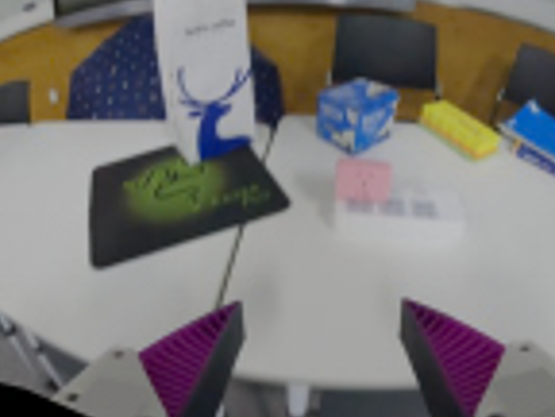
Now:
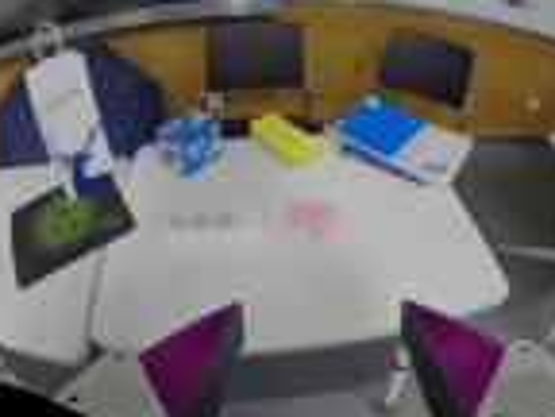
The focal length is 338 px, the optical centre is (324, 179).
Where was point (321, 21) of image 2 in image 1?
[449, 26]
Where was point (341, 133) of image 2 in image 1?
[516, 132]
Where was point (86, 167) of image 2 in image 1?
[219, 124]
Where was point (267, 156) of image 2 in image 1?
[444, 146]
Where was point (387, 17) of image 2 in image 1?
[512, 32]
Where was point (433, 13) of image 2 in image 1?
[553, 34]
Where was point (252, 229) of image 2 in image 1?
[459, 223]
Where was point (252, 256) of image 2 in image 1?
[455, 257]
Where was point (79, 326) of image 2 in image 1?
hidden
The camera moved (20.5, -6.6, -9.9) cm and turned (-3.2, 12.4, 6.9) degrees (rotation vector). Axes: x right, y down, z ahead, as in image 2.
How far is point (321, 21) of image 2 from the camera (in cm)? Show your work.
Match in image 1: (449, 26)
Lens distortion: too large to triangulate
Depth by eye ≈ 157.9 cm
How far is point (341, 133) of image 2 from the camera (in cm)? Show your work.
Match in image 1: (516, 132)
Lens distortion: too large to triangulate
Depth by eye ≈ 78.5 cm
